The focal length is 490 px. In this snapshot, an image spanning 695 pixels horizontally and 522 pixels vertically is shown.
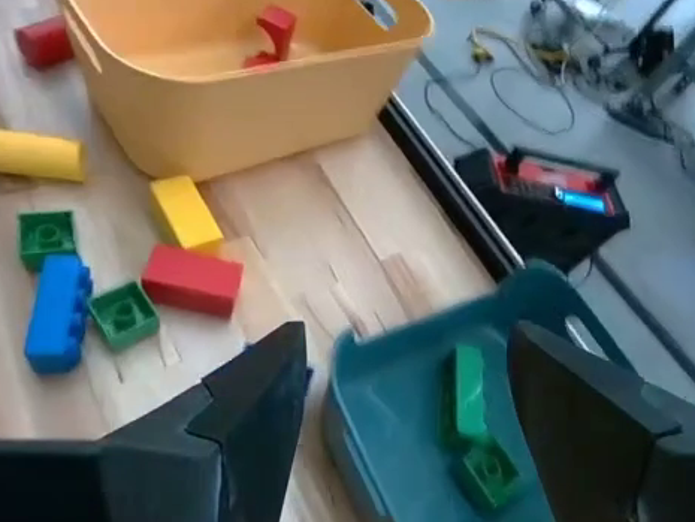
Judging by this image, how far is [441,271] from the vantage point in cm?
42.3

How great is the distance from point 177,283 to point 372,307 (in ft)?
0.489

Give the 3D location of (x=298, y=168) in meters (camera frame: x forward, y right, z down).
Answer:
(0.438, -0.044, -0.084)

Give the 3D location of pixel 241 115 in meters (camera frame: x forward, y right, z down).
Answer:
(0.339, -0.074, -0.102)

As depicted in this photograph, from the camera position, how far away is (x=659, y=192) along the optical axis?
7.600 ft

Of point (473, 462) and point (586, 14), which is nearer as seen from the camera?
point (473, 462)

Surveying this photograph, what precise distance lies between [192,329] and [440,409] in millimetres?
181

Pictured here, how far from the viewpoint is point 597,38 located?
2.838 meters

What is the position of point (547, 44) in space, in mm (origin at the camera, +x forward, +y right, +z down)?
(2744, 1159, -1254)

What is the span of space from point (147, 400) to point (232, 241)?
133 mm

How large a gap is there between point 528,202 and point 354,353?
108.2cm

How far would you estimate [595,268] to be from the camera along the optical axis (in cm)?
186.4

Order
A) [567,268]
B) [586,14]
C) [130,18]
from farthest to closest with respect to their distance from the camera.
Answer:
[586,14] → [567,268] → [130,18]

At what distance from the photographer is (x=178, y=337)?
322mm

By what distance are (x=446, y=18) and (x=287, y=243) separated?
8.721ft

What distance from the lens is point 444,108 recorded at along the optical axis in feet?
7.029

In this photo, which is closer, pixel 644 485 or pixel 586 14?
pixel 644 485

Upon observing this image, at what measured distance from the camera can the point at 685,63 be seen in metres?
2.586

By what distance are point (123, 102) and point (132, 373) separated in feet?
0.571

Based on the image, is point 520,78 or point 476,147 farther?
point 520,78

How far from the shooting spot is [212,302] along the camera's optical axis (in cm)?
32.1

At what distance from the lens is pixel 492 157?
51.04 inches

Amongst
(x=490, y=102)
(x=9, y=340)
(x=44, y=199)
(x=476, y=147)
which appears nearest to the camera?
(x=9, y=340)
